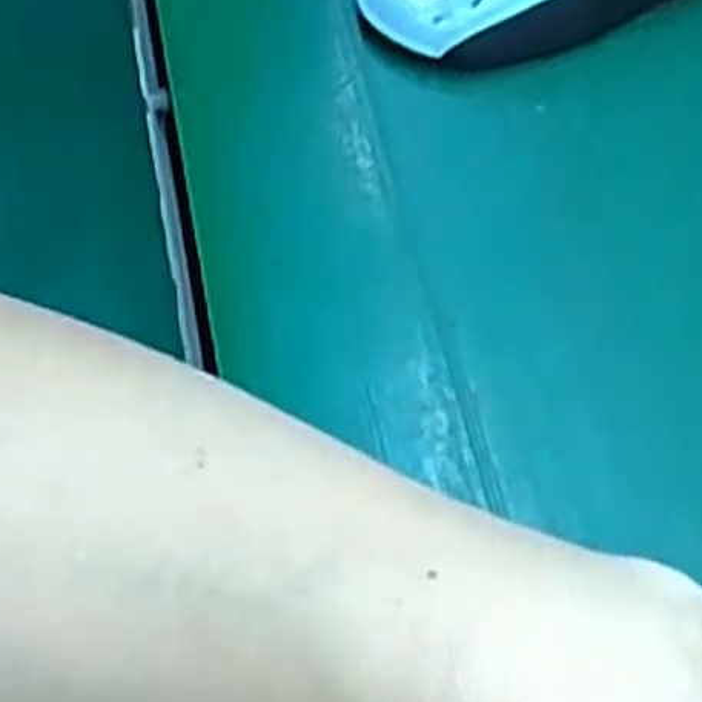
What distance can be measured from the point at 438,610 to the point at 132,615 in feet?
0.14

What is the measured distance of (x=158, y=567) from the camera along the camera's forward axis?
17.6cm

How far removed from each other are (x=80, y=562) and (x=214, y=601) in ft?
0.07

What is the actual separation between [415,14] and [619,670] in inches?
7.61

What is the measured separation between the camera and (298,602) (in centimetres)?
17.1

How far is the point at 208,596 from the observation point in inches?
6.82

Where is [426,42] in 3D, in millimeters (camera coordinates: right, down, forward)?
(19, -80, 303)

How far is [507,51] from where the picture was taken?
0.999 ft

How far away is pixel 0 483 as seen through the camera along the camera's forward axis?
182 mm

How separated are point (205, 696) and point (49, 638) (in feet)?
0.08

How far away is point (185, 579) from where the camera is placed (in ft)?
0.57

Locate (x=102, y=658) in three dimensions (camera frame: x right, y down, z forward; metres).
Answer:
(-0.036, 0.044, 0.174)

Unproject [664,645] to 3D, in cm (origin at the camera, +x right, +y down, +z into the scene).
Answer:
(4.4, 4.1, 16.6)

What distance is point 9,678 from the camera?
0.18m

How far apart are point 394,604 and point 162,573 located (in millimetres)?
34

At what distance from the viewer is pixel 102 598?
175mm

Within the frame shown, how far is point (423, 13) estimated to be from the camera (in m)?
0.30

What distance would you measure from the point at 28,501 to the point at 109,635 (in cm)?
2.4
